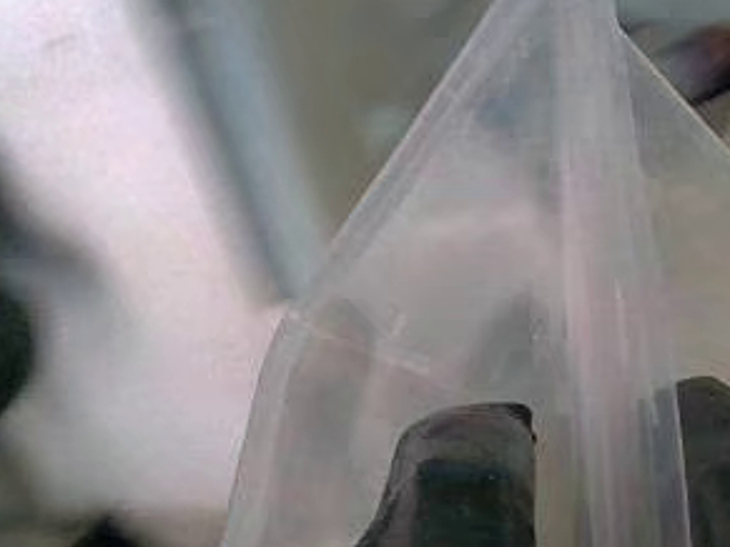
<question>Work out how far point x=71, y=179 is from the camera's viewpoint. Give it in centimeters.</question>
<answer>100.3 centimeters.</answer>
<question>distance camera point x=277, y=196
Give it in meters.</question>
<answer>0.375 meters.</answer>
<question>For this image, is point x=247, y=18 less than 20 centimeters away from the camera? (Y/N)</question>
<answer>N.</answer>
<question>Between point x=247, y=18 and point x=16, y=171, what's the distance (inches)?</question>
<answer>28.6 inches.</answer>
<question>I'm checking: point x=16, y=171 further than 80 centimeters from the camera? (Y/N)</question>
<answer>Y.</answer>
